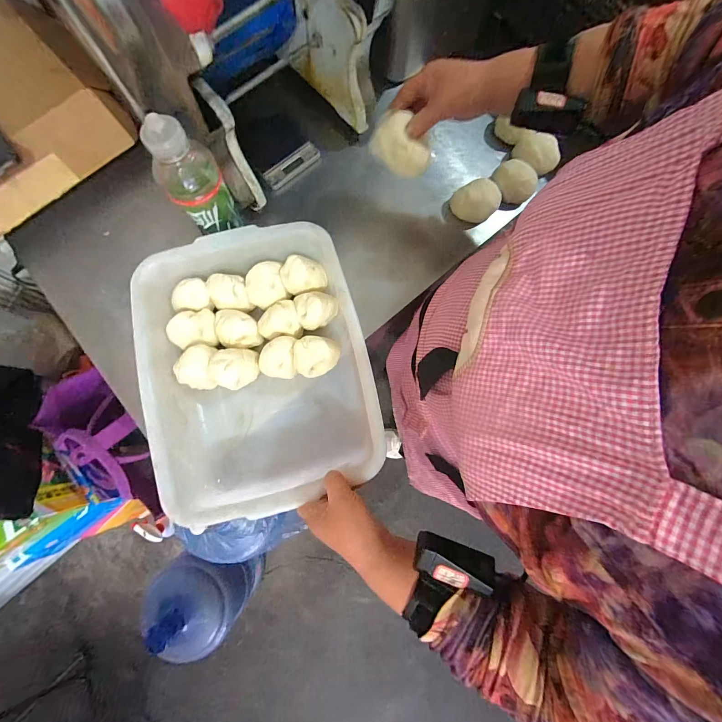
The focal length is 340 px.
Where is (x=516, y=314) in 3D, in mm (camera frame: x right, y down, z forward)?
(107, -32, 234)

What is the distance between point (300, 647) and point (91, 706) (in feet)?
2.117

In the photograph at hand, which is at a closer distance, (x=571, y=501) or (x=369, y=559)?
(x=571, y=501)

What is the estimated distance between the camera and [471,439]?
25.0 centimetres

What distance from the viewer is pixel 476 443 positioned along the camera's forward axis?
0.245 metres

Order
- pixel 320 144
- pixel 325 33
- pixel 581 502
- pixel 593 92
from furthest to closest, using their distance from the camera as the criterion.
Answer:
pixel 320 144 > pixel 325 33 > pixel 593 92 > pixel 581 502

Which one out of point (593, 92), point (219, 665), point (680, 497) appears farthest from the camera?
point (219, 665)

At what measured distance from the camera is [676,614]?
14.8cm

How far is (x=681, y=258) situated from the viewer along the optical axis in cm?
17.1

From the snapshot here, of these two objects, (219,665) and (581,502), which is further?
(219,665)

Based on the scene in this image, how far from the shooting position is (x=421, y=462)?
60.8 centimetres

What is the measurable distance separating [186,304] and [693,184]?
0.515 meters

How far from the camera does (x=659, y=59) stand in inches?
12.54

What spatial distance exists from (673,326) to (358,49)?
52.5 centimetres

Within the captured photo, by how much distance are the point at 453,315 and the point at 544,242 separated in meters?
0.173

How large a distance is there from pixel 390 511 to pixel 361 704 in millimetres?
651

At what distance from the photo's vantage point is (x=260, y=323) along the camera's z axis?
490 millimetres

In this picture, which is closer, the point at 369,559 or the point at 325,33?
the point at 369,559

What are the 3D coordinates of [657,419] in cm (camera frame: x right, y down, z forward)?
(14.1, 2.8, 16.2)

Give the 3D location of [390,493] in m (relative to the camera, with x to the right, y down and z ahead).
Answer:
(0.108, 0.483, 1.243)

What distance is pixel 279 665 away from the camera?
1168 mm

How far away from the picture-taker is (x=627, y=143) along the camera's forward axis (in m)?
0.224

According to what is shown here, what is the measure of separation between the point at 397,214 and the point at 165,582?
1024 mm
